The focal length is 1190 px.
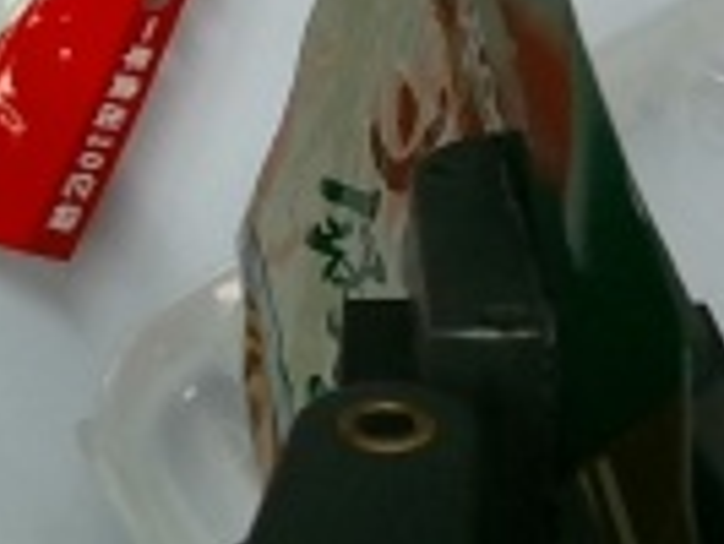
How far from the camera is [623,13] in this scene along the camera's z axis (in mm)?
358

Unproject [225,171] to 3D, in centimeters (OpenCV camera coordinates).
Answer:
(-3.7, -2.8, 32.5)

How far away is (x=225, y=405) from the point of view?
307 mm

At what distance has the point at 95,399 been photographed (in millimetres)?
304

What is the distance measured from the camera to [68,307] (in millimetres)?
309

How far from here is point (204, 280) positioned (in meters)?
0.32

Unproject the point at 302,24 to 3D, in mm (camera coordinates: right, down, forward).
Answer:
(-17, -73, 341)

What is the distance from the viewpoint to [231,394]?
30.8 centimetres

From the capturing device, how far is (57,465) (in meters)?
0.30

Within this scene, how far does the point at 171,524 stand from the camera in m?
0.30

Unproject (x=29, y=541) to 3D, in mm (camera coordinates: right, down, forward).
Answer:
(-79, 63, 293)

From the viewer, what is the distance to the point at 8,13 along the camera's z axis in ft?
1.05
